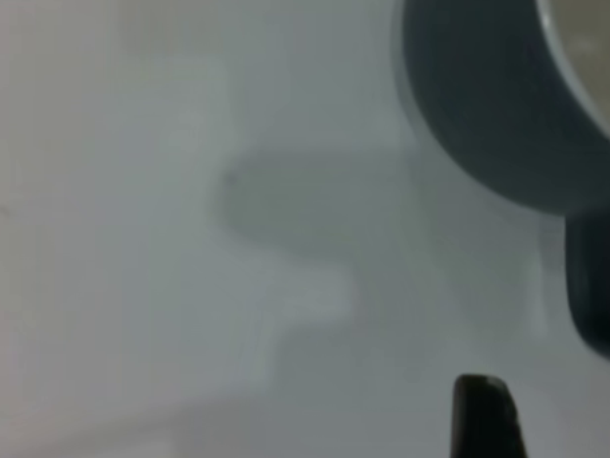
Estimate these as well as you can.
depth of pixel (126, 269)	0.217 meters
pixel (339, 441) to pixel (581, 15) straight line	0.137 meters
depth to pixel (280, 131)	0.219 meters
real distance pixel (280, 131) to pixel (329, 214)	0.026 meters
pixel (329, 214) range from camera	0.222 meters
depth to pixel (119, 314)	0.218 meters
